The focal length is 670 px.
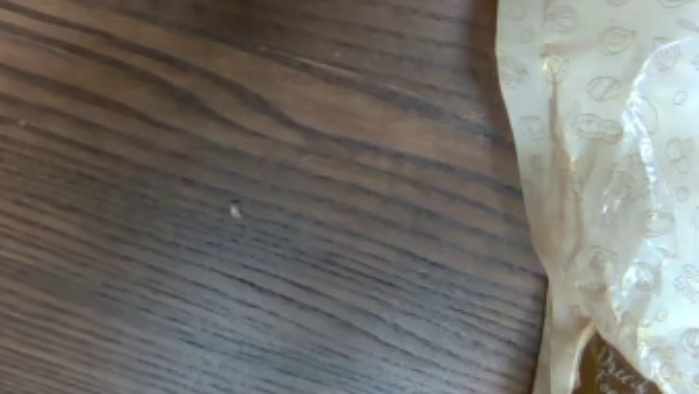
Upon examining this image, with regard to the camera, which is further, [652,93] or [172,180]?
[172,180]

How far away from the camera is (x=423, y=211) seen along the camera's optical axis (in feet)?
0.524

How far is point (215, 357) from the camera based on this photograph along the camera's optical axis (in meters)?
0.179

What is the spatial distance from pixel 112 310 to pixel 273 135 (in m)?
0.068

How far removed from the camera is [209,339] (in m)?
0.178

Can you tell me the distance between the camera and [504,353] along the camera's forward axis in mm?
171

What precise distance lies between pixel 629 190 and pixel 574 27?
1.23 inches

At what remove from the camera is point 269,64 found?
0.496 feet

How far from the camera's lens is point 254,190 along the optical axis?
162mm

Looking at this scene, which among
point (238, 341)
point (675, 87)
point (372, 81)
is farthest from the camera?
point (238, 341)

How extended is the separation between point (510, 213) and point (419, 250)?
23 mm

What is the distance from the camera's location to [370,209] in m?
0.161

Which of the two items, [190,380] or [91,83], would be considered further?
[190,380]

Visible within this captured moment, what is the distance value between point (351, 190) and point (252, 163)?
2.4cm

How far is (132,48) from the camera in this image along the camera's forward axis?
0.500ft

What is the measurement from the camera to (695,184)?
0.407 feet

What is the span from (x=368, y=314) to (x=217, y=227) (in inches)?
1.73

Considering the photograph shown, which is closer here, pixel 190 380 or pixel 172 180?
pixel 172 180

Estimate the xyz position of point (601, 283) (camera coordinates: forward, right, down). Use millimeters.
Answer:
(132, 48, 17)

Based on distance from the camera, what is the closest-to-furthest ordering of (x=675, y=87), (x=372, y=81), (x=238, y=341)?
(x=675, y=87) < (x=372, y=81) < (x=238, y=341)

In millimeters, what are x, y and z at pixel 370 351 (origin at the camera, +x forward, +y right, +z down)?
(174, 5, 40)

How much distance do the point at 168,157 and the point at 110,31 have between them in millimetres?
32

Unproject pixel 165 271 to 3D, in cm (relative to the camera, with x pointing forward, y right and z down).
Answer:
(17.2, -4.8, 1.9)
